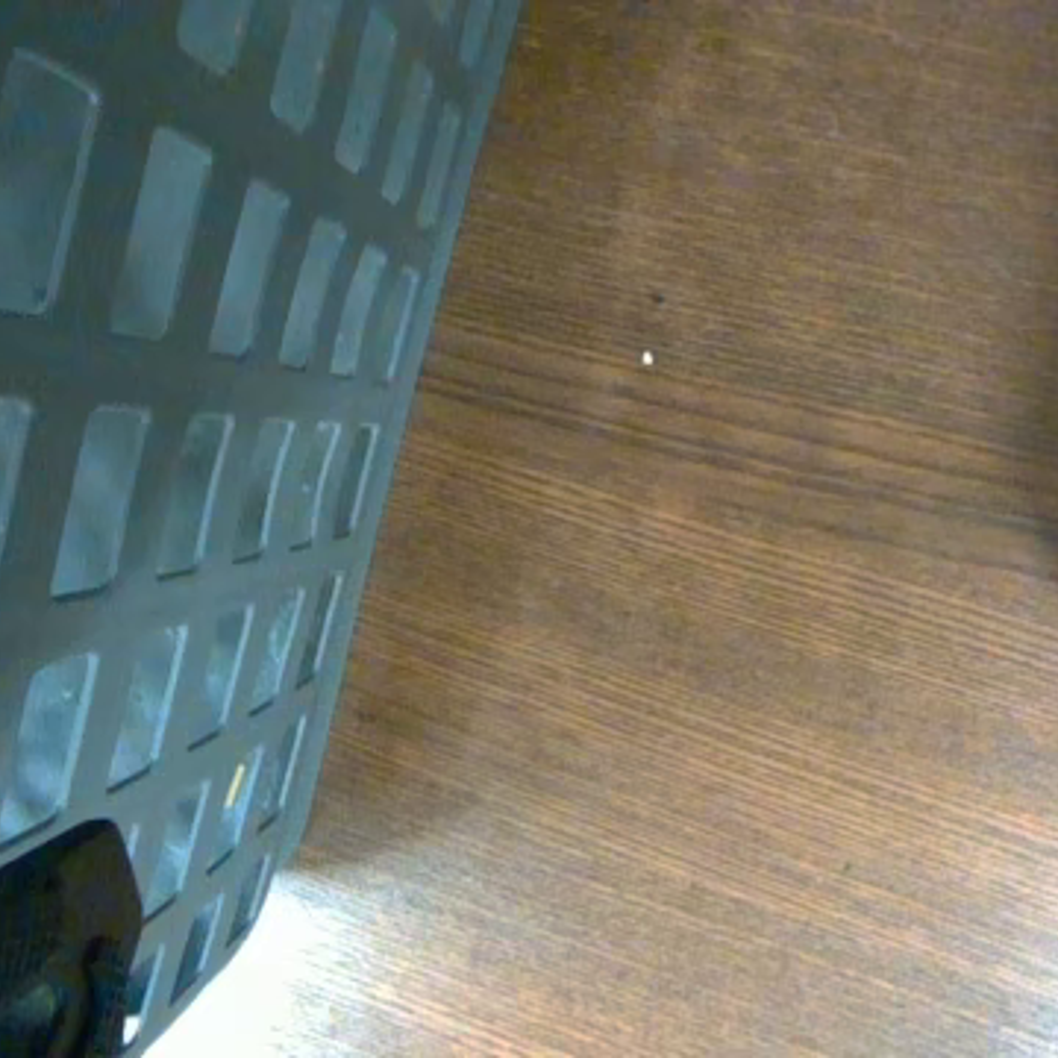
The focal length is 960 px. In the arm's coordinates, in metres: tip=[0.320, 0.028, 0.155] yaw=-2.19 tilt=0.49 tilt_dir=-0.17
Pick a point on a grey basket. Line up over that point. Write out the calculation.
Grey basket: at (66, 221)
Where the gripper would land: (751, 646)
Offset right in the image ~ -0.067 m
Offset up in the image ~ 0.069 m
Image right, in the arm's axes = (cos(yaw), sin(yaw)) = (cos(-2.19), sin(-2.19)) = (-0.580, -0.814)
Image up, in the arm's axes = (-sin(yaw), cos(yaw)) = (0.814, -0.580)
Move = offset right * image right + offset up * image up = -0.067 * (-0.580, -0.814) + 0.069 * (0.814, -0.580) = (0.095, 0.015) m
Target = tip + move = (0.320, 0.028) + (0.095, 0.015) = (0.415, 0.043) m
Length of the move = sqrt(0.095**2 + 0.015**2) = 0.096 m
Lined up already (within 0.02 m)? 0.096 >= 0.02, so no
